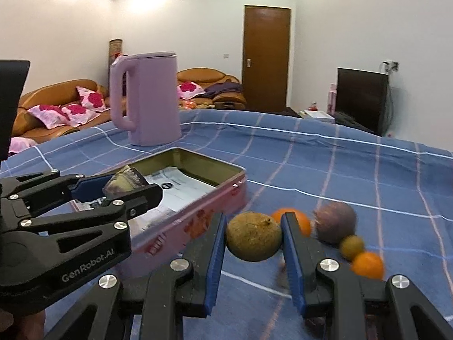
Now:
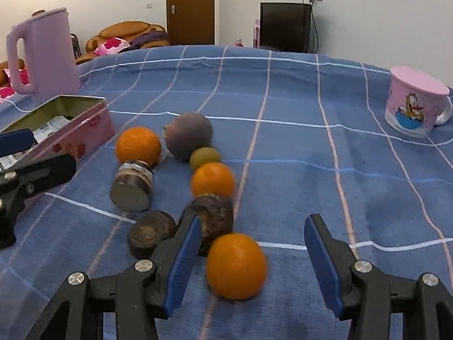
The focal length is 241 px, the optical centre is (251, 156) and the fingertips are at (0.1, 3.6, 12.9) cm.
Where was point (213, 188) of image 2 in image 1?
[373, 274]
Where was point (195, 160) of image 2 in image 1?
[348, 247]
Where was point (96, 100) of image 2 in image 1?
[235, 169]
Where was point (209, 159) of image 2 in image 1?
[360, 247]
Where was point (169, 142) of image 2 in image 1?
[325, 228]
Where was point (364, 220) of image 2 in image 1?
out of view
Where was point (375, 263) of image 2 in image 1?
out of view
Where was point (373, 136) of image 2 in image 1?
out of view
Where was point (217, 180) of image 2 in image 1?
[376, 267]
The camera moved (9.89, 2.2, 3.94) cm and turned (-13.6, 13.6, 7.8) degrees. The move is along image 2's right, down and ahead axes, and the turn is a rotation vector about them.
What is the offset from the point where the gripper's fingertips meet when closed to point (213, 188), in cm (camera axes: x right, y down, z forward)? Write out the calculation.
In image 1: (373, 274)
Lens distortion: too large to triangulate
Depth by eye ≈ 17.2 cm
Right of the camera = (x − centre x) × depth ÷ focal length = (213 − 251) × 17.2 ÷ 241 = -2.7 cm
Down from the camera = (y − centre y) × depth ÷ focal length = (188 − 156) × 17.2 ÷ 241 = 2.3 cm
From the fingertips = (right, down, depth) − fingertips = (-2.7, 2.3, 17.2) − (0.1, 3.6, 12.9) = (-2.8, -1.3, 4.3) cm
Would closing now pinch that exact spot? no
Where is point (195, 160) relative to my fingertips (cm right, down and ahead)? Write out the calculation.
In image 1: (348, 247)
Lens distortion: too large to triangulate
Depth by eye ≈ 20.8 cm
Right of the camera = (x − centre x) × depth ÷ focal length = (195 − 251) × 20.8 ÷ 241 = -4.8 cm
Down from the camera = (y − centre y) × depth ÷ focal length = (160 − 156) × 20.8 ÷ 241 = 0.3 cm
From the fingertips = (right, down, depth) − fingertips = (-4.8, 0.3, 20.8) − (0.1, 3.6, 12.9) = (-4.9, -3.3, 7.9) cm
Would closing now pinch that exact spot? no
